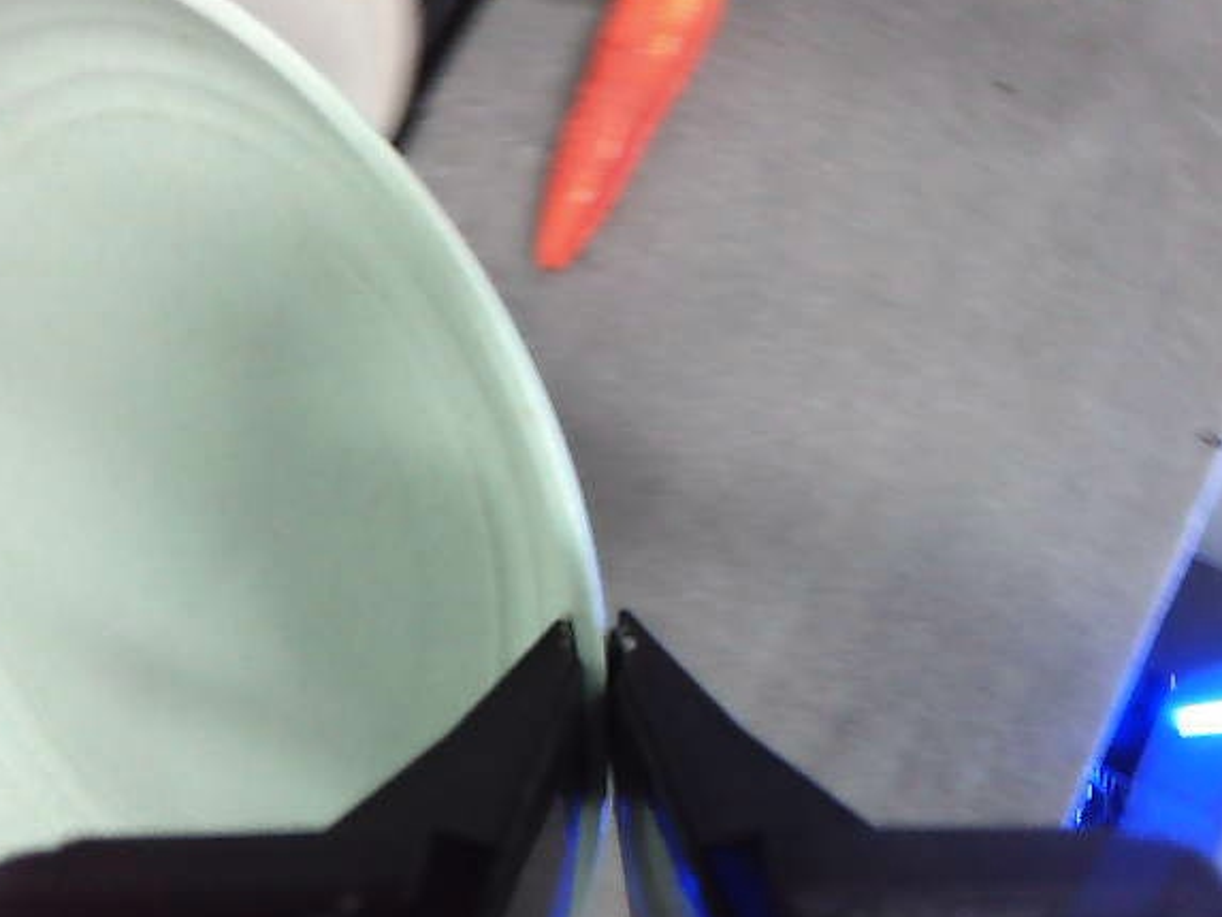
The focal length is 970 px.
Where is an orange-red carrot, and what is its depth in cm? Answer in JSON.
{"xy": [668, 5], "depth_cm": 39.2}
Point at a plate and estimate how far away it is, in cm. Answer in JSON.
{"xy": [246, 510], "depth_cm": 16.4}
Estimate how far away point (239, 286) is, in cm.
14.7
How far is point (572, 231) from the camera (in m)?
0.40
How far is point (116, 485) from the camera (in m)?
0.17
